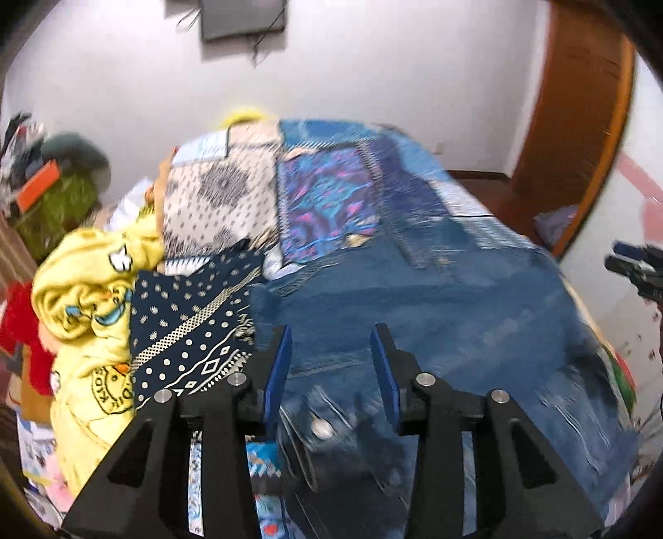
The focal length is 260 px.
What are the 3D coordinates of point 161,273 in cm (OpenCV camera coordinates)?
(-25.1, 1.0, 31.3)

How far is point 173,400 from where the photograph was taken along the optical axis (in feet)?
0.197

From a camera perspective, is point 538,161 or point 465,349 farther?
point 538,161

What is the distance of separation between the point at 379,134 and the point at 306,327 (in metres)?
0.581

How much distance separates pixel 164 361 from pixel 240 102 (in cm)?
125.6

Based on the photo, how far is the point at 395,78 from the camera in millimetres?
1116

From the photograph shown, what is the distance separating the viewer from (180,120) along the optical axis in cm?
96.9

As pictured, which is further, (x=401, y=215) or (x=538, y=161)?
(x=538, y=161)

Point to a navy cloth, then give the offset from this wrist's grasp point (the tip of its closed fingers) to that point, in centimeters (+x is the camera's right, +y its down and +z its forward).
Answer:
(187, 324), offset (-18.0, 3.6, 14.4)

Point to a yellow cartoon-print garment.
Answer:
(83, 299)

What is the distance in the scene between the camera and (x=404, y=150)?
622mm

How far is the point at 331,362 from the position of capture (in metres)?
0.231

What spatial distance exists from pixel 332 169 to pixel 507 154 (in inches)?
83.46

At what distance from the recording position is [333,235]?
413 mm

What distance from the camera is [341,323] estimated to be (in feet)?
0.837

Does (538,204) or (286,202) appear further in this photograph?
(538,204)

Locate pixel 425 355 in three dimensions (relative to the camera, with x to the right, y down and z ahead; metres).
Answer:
(0.097, 0.092, 0.241)

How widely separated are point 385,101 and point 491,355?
1446 millimetres

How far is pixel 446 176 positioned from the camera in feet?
2.160
